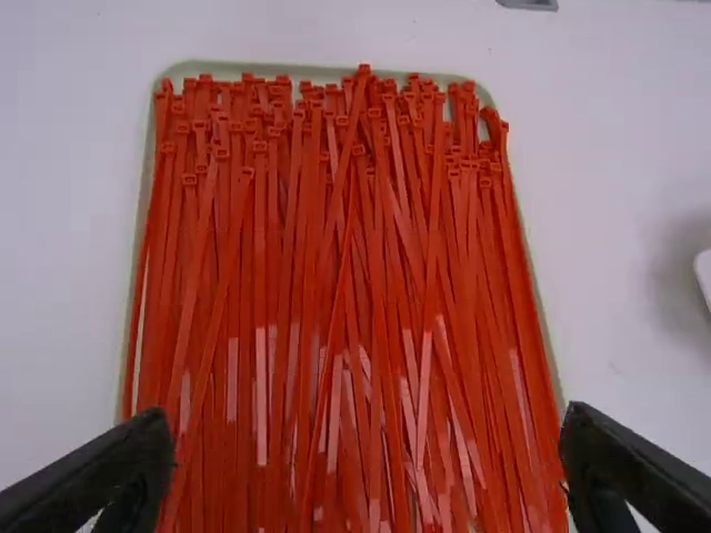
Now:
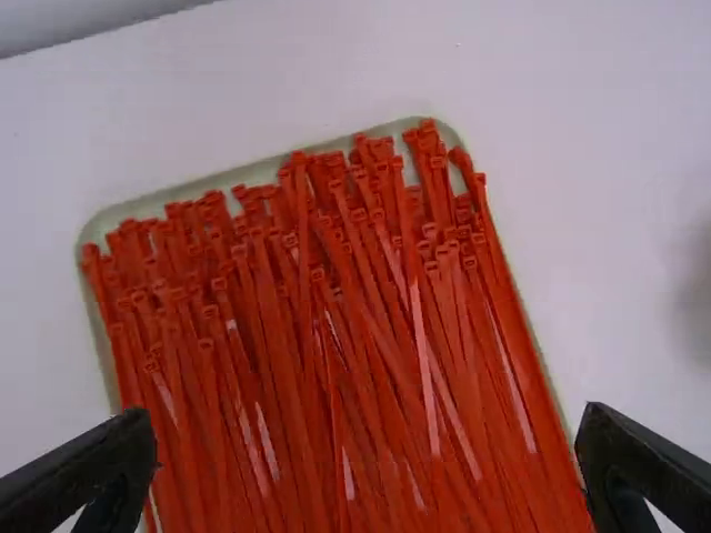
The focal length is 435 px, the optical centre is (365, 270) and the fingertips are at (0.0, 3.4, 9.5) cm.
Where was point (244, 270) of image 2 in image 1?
[298, 131]
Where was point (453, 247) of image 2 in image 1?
[474, 167]
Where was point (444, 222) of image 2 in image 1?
[469, 151]
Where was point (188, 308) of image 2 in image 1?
[240, 141]
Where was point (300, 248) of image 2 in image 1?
[348, 130]
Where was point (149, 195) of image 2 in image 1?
[230, 64]
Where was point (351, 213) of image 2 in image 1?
[397, 117]
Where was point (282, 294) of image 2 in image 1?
[324, 158]
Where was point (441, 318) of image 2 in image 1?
[454, 214]
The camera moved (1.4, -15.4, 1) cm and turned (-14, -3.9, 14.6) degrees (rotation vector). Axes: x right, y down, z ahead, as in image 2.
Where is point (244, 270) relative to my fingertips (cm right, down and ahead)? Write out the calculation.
In image 1: (298, 131)
Lens distortion: small
Corrected for the turn = (298, 131) rotated by (14, 3.9, -14.6) degrees = (272, 26)
Disparity in y = 26 - 270 = -244 px
Pixels from centre = 26 - 270 = -244 px
Depth = (focal length * move down - pixels from centre * move ahead) / disparity = (435 * (-15.4) - (-244) * 1) / (-244) = (-6699 - (-244)) / (-244) = -6455 / (-244) = 26.5 cm
Right of the camera = (x - centre x) * depth / focal length = (244 - 365) * 26.5 / 435 = -7.4 cm
Down from the camera = (y - centre y) * depth / focal length = (270 - 270) * 26.5 / 435 = 0.0 cm
Offset = (right, down, depth) - fingertips = (-7.4, 0.0, 26.5) - (0.0, 3.4, 9.5) = (-7.4, -3.4, 17.0) cm
Would closing now pinch that exact spot? no
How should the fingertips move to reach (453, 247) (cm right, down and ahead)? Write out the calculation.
In image 1: (474, 167)
Lens distortion: small
Corrected for the turn = (474, 167) rotated by (14, 3.9, -14.6) degrees = (471, 11)
Disparity in y = 11 - 247 = -236 px
Pixels from centre = 11 - 270 = -259 px
Depth = (focal length * move down - pixels from centre * move ahead) / disparity = (435 * (-15.4) - (-259) * 1) / (-236) = (-6699 - (-259)) / (-236) = -6440 / (-236) = 27.3 cm
Right of the camera = (x - centre x) * depth / focal length = (453 - 365) * 27.3 / 435 = 5.5 cm
Down from the camera = (y - centre y) * depth / focal length = (247 - 270) * 27.3 / 435 = -1.4 cm
Offset = (right, down, depth) - fingertips = (5.5, -1.4, 27.3) - (0.0, 3.4, 9.5) = (5.5, -4.8, 17.8) cm
Would closing now pinch that exact spot? no
